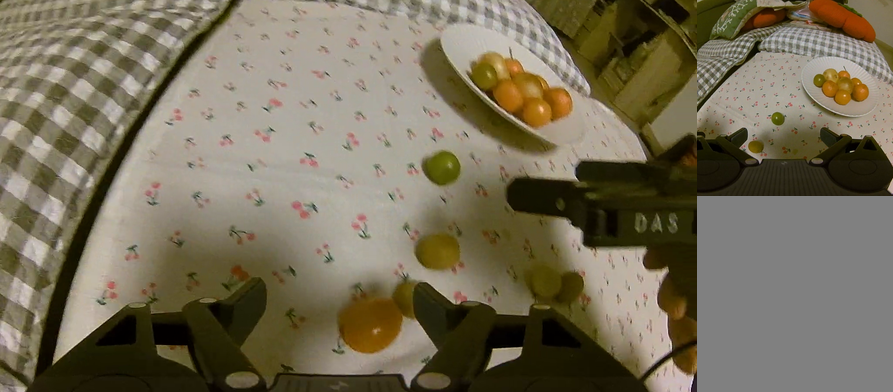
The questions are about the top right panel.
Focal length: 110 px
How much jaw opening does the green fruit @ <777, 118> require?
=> ~0.03 m
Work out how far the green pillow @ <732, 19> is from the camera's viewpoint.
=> ~0.38 m
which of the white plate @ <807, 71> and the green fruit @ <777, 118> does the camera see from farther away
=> the white plate
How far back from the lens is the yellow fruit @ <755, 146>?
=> ~0.20 m
